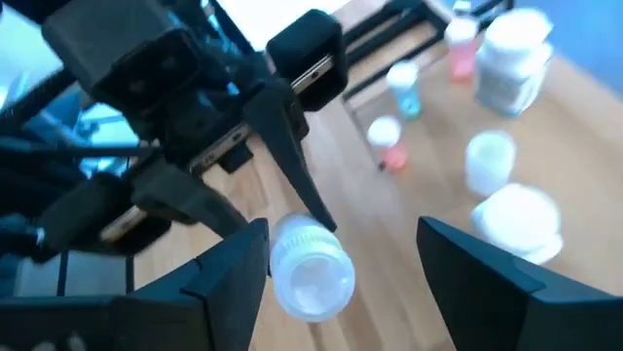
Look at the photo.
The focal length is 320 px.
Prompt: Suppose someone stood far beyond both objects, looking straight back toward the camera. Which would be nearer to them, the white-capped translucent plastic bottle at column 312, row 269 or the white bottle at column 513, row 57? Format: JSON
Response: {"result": "the white bottle"}

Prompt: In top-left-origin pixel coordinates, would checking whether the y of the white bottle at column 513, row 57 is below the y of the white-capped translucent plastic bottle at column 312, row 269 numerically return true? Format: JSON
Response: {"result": "yes"}

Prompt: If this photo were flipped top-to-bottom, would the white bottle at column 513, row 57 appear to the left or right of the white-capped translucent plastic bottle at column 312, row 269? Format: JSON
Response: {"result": "right"}

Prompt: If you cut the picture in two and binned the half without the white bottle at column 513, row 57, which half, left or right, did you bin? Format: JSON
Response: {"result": "left"}

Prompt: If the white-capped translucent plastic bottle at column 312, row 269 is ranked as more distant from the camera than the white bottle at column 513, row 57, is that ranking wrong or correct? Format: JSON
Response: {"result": "wrong"}

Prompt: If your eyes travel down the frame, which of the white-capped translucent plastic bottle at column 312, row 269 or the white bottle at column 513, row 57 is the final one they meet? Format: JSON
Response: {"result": "the white-capped translucent plastic bottle"}

